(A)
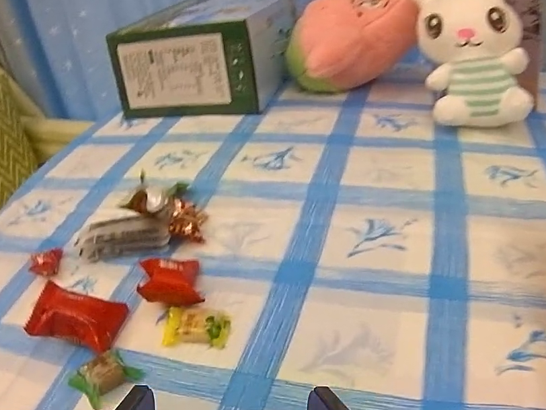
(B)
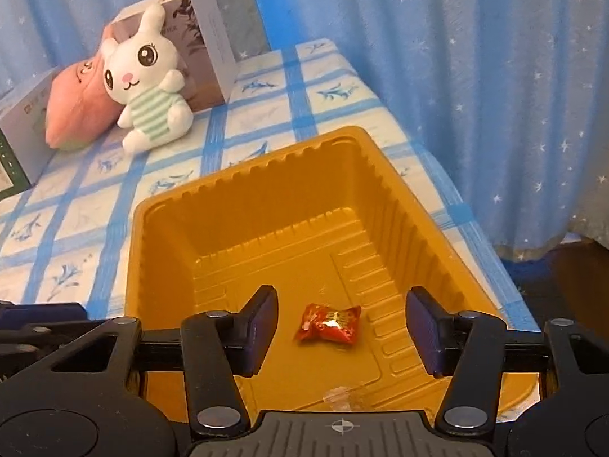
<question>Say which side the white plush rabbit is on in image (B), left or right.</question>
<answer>left</answer>
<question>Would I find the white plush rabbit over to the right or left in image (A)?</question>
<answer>right</answer>
